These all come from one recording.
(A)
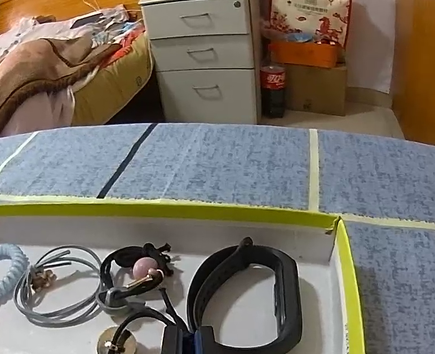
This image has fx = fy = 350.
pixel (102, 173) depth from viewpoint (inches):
11
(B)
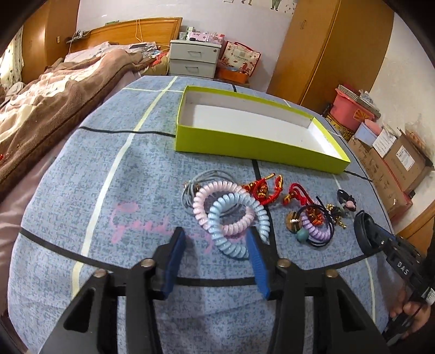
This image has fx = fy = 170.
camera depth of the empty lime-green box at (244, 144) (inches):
7
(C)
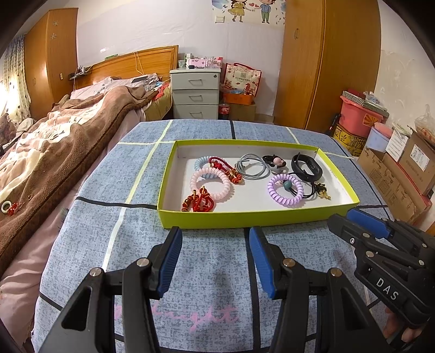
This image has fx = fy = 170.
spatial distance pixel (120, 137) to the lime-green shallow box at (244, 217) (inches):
25
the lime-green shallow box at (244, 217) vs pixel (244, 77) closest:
lime-green shallow box at (244, 217)
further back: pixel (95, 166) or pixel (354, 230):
pixel (95, 166)
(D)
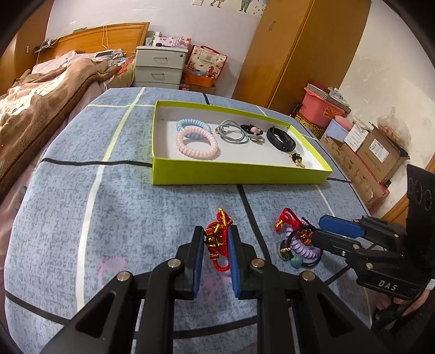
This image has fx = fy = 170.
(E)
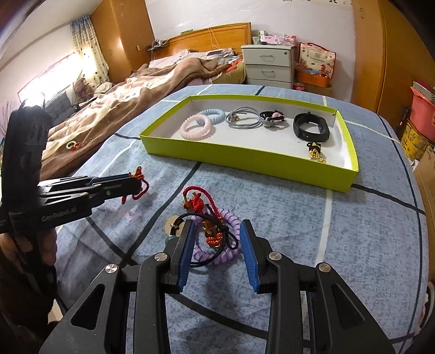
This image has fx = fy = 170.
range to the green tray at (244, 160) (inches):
7
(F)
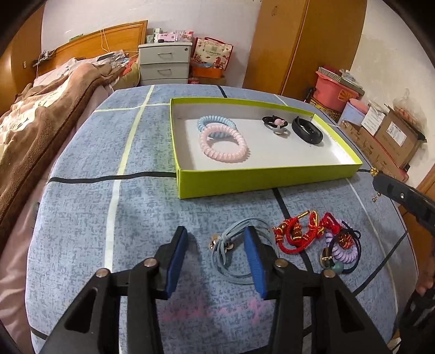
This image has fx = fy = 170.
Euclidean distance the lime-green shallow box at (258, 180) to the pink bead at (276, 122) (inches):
6
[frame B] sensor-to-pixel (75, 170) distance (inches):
5
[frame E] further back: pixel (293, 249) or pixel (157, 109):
pixel (157, 109)
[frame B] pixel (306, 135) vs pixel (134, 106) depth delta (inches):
2
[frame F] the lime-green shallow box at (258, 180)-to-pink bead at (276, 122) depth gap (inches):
4
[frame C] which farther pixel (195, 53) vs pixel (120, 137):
pixel (195, 53)
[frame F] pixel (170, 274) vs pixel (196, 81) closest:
pixel (170, 274)
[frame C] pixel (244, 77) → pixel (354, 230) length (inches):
64
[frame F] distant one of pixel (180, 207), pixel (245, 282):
pixel (180, 207)
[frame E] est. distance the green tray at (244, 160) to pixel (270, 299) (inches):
5
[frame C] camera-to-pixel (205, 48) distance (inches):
49
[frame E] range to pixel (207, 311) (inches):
4
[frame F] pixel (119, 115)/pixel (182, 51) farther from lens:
pixel (182, 51)
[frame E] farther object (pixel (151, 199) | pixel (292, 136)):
pixel (292, 136)
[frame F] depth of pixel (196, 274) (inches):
4
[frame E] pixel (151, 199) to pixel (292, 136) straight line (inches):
8
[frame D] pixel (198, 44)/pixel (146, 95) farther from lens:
pixel (198, 44)
